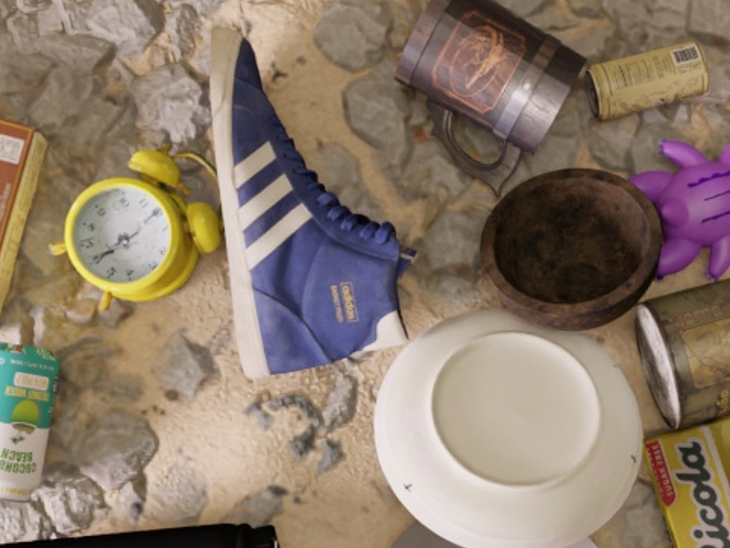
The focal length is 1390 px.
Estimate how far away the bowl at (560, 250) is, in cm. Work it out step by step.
Edge pixels: (480, 249), (661, 249)
True size: about 12.3 cm
Size in the image = 661 - 480 = 181 px
Distance = focal length * true size / size in the image = 1390 * 12.3 / 181 = 94.5 cm
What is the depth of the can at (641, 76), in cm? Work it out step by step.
Edge pixels: (594, 94), (707, 67)
True size: about 8.1 cm
Size in the image = sqrt((707 - 594)^2 + (94 - 67)^2) = 116 px
Distance = focal length * true size / size in the image = 1390 * 8.1 / 116 = 97.1 cm
